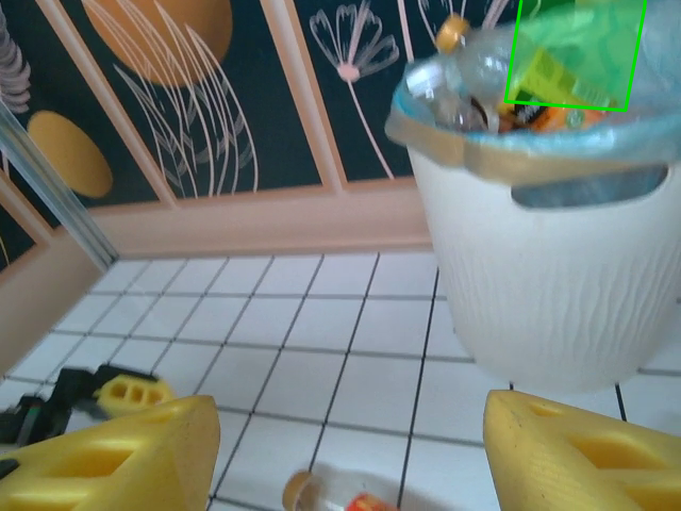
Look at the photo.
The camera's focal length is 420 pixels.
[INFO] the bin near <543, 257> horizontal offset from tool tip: right: 146 millimetres
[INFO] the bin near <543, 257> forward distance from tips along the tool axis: 207 millimetres
